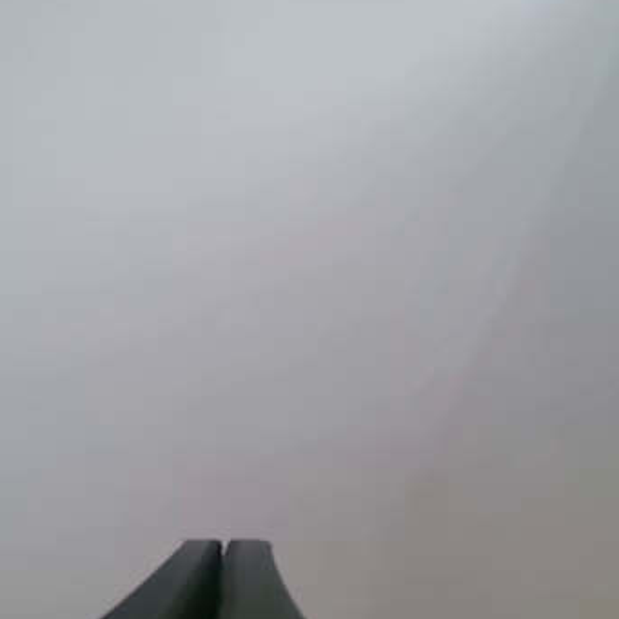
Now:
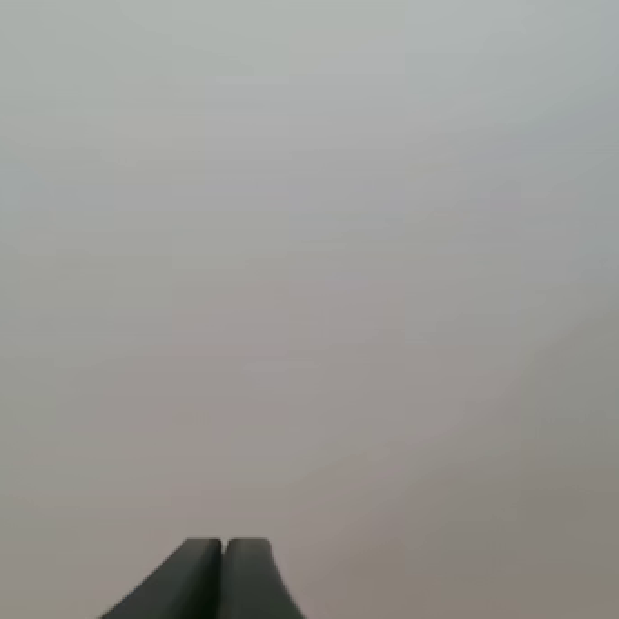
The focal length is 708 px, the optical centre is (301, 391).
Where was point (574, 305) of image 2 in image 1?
[424, 439]
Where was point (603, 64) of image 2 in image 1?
[376, 268]
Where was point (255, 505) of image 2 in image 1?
out of view
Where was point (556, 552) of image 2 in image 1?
[483, 617]
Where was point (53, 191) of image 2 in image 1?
[3, 519]
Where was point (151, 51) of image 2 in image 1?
[42, 391]
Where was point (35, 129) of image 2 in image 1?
out of view
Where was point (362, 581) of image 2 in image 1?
out of view
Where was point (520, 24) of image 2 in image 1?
[306, 265]
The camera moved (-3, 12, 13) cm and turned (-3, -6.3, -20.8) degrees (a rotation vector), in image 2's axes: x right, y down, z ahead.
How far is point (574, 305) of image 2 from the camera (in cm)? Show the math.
In image 1: (424, 439)
Lens distortion: small
Without the rotation = (424, 439) rotated by (3, 6.3, 20.8) degrees = (485, 459)
Shift in y = 459 − 305 = 154 px
Pixels from centre = 459 − 391 = 68 px
Depth = (focal length × move down − pixels from centre × move ahead) / shift = (708 × 12 − 68 × 13) / 154 = (8496 − 884) / 154 = 7612 / 154 = 49.4 cm
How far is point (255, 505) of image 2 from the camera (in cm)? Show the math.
In image 1: out of view, so can't triangulate
Estimated depth ≈ 50.6 cm
